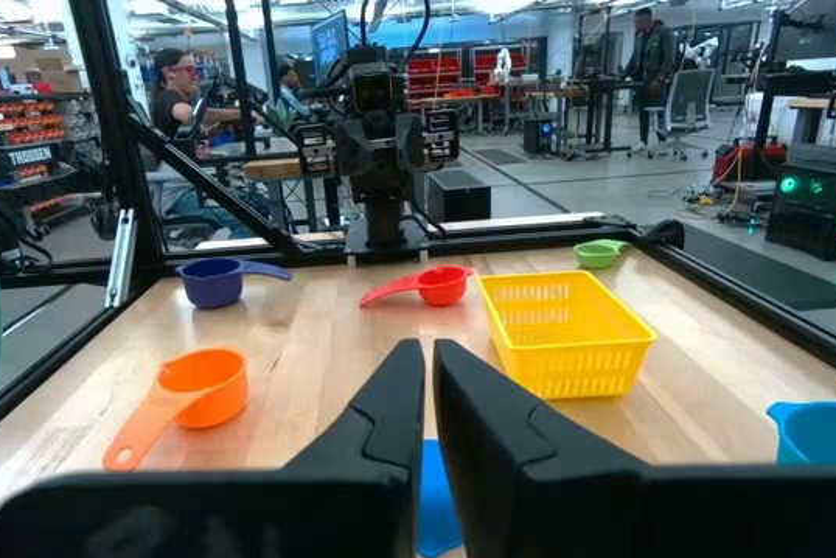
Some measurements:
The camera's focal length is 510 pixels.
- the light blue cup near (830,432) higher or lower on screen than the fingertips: Lower
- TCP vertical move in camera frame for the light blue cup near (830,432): Down
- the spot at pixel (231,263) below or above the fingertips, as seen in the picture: Above
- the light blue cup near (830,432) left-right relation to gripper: Right
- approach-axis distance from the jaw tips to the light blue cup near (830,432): 0.146 m
